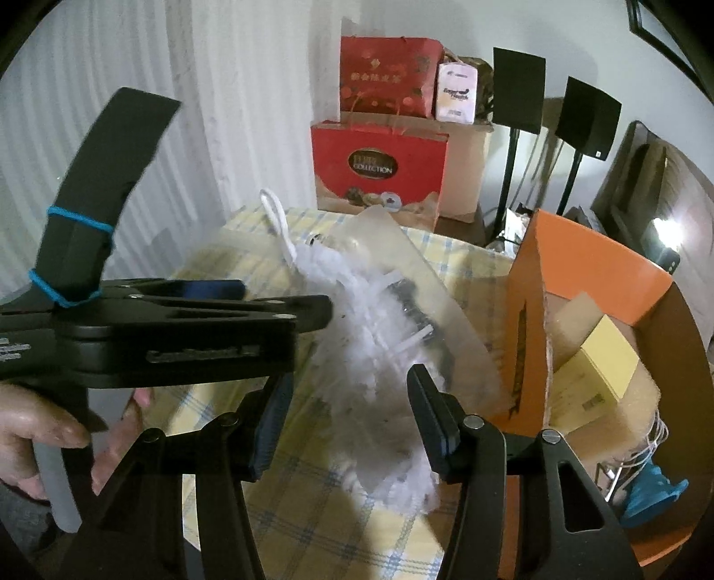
Depth to pixel (153, 293), please. In m, please. Tell me briefly.

Around 0.12m.

Depth to pixel (337, 459), please. In m, please. Tell me briefly.

Around 0.16m.

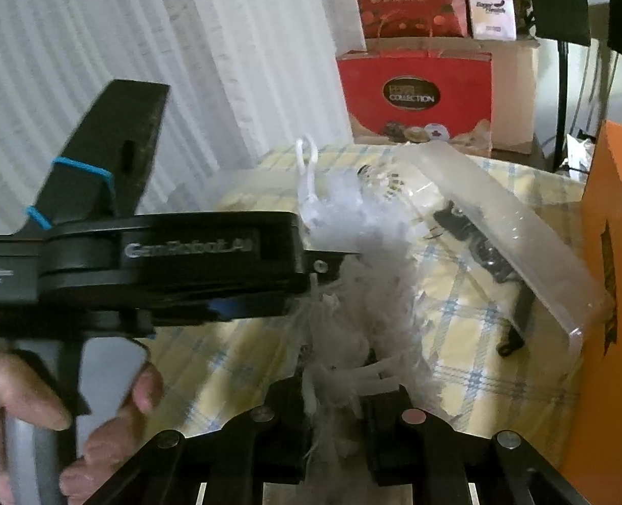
Depth to pixel (191, 427), please. In m, please. Tell me briefly.

Around 0.18m.

Depth to pixel (326, 65), please. In m, please. Tell me briefly.

Around 0.47m.

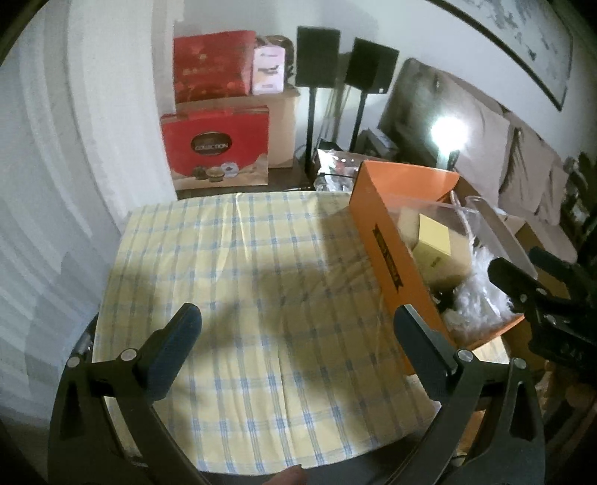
Depth to pixel (197, 254), please. In m, please. Tell me briefly.

Around 0.30m.

Depth to pixel (425, 185), please. In m, please. Tell me briefly.

Around 0.38m.

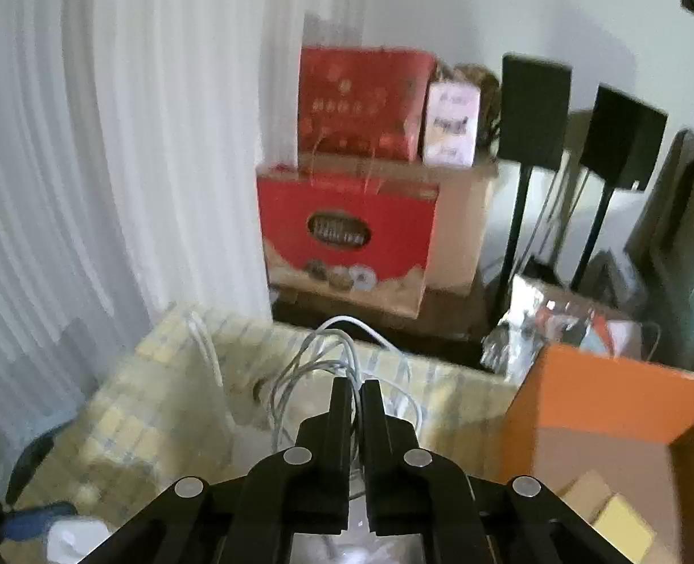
Depth to pixel (305, 33), please. In m, please. Tell me briefly.

Around 0.61m.

Depth to pixel (367, 418), please. In m, please. Tell me briefly.

Around 0.10m.

